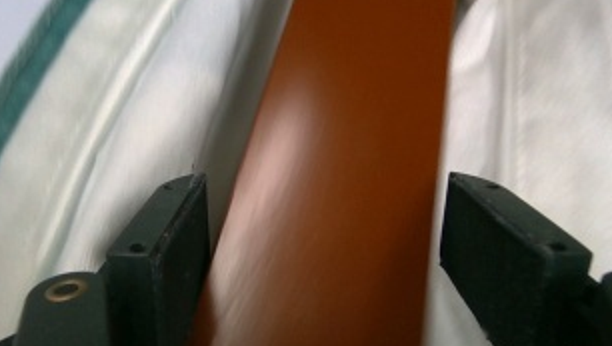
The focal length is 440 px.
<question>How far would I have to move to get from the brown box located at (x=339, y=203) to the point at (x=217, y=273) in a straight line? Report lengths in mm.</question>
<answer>29 millimetres.</answer>
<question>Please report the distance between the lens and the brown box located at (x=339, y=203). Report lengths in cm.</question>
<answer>9.1 centimetres.</answer>
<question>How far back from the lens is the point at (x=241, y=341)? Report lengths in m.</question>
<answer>0.079 metres.</answer>
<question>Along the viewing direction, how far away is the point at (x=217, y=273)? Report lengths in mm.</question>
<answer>84 millimetres.</answer>
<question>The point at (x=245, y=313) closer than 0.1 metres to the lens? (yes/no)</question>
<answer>Yes.</answer>
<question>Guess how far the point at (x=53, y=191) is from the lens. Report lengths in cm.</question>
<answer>16.0 centimetres.</answer>
